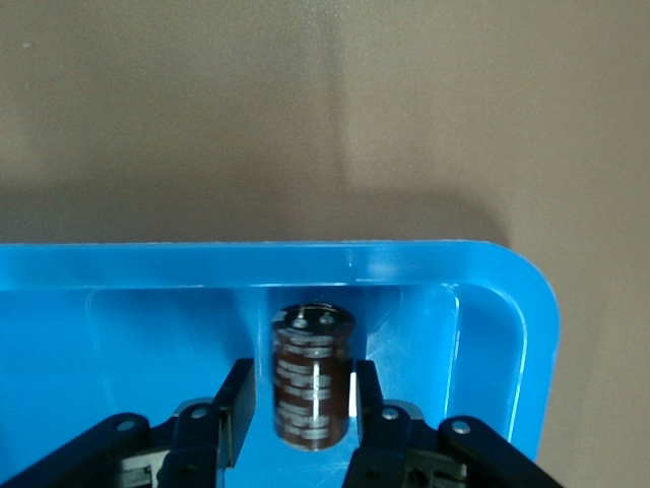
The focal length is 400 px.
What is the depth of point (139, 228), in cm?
14.6
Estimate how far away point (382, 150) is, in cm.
14.4
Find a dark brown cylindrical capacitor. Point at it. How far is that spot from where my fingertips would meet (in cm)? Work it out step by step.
Where the fingertips would meet: pixel (303, 397), depth ≈ 16.4 cm
Dark brown cylindrical capacitor: pixel (312, 363), depth ≈ 13.2 cm
Ahead = object depth - fingertip depth = 13.2 - 16.4 = -3.2 cm
Right of the fingertips ≈ 0.5 cm
Down from the fingertips ≈ -2.4 cm
Total distance = √(ahead² + right² + down²) = √((-3.2)² + 0.5² + (-2.4)²) = 4.0 cm
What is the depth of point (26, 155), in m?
0.137
